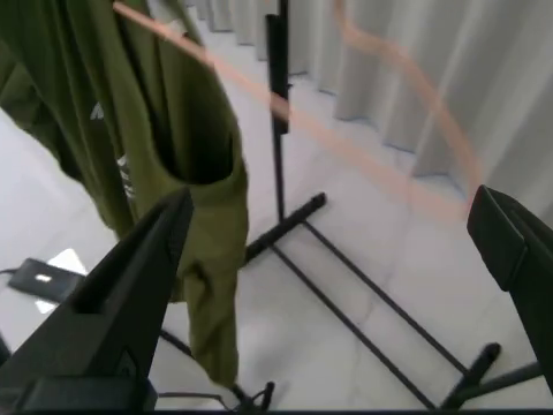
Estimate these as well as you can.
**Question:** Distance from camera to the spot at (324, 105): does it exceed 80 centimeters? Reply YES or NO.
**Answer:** YES

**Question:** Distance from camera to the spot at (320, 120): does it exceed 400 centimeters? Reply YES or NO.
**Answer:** NO

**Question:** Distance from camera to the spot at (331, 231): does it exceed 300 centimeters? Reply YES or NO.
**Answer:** NO

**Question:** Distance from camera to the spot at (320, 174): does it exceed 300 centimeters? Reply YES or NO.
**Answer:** NO

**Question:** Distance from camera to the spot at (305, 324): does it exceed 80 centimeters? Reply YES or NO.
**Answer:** YES

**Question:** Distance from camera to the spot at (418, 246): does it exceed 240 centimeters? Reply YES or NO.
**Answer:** NO

